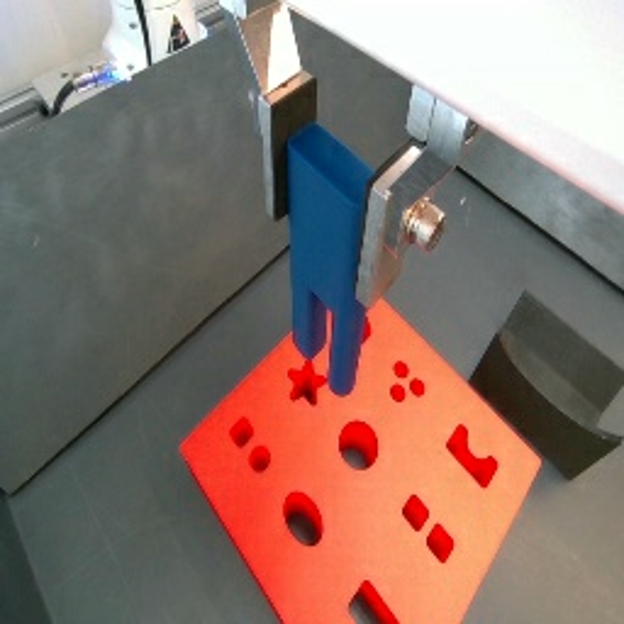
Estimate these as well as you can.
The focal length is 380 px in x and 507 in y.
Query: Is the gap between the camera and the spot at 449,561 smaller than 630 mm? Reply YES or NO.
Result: YES.
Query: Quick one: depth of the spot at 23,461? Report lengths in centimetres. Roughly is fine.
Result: 35 cm.
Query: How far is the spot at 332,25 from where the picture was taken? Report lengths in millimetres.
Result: 85 mm.
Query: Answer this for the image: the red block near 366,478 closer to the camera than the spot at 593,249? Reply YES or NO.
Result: YES.
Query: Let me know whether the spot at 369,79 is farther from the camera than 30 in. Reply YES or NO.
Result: NO.
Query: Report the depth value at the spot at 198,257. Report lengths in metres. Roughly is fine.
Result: 0.44 m.
